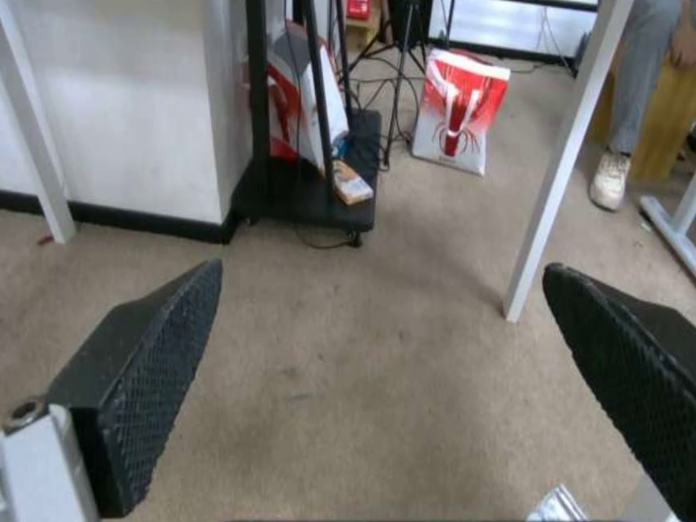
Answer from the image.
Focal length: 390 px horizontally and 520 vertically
Point to a black wheeled stand.
Answer: (x=315, y=196)
In this image, which is closer: the spot at pixel (x=557, y=279) or the spot at pixel (x=559, y=180)?
Answer: The spot at pixel (x=557, y=279)
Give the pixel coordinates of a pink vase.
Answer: No pink vase in view
